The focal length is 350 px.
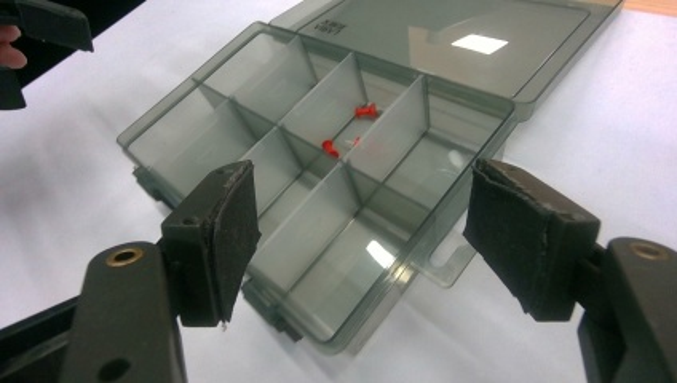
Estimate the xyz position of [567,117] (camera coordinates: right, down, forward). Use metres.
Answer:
(0.125, -0.040, 0.188)

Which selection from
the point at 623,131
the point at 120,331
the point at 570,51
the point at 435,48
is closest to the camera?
the point at 120,331

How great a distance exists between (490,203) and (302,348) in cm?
11.6

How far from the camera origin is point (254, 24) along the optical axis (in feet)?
0.83

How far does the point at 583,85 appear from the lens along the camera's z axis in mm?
195

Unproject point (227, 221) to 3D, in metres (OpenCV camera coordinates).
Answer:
(-0.025, 0.007, 0.077)

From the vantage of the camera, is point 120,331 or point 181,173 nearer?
point 120,331

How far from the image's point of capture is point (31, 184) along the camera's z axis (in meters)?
0.30

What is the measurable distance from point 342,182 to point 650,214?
0.14 metres

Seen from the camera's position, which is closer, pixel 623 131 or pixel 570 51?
pixel 623 131

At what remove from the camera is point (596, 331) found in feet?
0.20

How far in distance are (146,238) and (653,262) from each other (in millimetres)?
245

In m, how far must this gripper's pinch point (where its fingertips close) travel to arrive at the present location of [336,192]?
0.06

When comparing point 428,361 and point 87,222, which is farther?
point 87,222

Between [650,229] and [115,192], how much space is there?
1.058 feet

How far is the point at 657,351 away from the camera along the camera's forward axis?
0.05 meters

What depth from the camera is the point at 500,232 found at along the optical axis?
8.4 centimetres

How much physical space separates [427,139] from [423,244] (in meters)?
0.09

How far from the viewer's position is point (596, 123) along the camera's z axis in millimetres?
181

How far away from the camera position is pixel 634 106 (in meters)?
0.18

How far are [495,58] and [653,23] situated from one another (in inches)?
3.42

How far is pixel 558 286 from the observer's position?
71 millimetres

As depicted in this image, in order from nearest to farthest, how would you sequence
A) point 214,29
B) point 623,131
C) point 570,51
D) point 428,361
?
point 428,361 → point 623,131 → point 570,51 → point 214,29

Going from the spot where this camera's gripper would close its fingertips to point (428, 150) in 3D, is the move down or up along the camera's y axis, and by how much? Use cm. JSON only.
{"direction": "up", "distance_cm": 3.0}

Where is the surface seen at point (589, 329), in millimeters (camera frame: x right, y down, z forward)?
(46, 25, 63)

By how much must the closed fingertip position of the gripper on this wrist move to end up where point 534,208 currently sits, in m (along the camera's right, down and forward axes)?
(0.033, -0.003, -0.039)

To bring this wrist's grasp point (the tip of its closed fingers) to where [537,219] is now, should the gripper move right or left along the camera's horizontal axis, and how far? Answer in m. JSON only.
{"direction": "right", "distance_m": 0.033}
